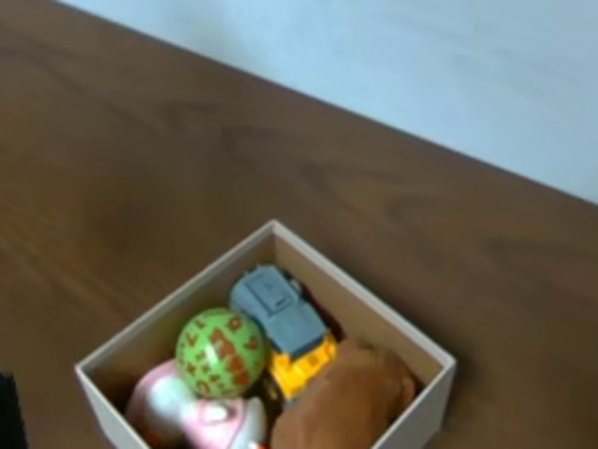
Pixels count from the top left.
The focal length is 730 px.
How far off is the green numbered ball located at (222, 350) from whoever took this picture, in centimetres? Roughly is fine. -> 52 centimetres
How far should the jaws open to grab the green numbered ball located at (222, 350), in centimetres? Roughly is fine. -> 6 centimetres
